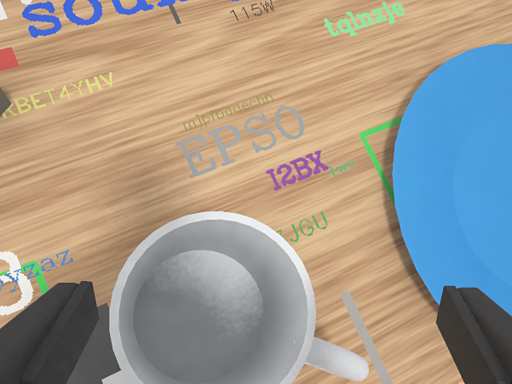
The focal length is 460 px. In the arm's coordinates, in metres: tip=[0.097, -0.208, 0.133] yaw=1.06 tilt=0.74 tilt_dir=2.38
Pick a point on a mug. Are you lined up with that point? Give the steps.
Mug: pixel (218, 316)
Where the gripper would land if lowered straight down: (205, 312)
Error right in the image ≈ 0.007 m
Error up in the image ≈ -0.002 m
Image right, in the arm's axes = (cos(yaw), sin(yaw)) = (cos(1.06), sin(1.06)) = (0.489, 0.872)
Image up, in the arm's axes = (-sin(yaw), cos(yaw)) = (-0.872, 0.489)
Move = error right × image right + error up × image up = 0.007 × (0.489, 0.872) + (-0.002) × (-0.872, 0.489) = (0.005, 0.005) m
Goal = tip + move = (0.097, -0.208) + (0.005, 0.005) = (0.102, -0.203) m
Distance to move = √(0.005² + 0.005²) = 0.007 m
Lined up (within 0.02 m)? 0.007 < 0.02, so yes
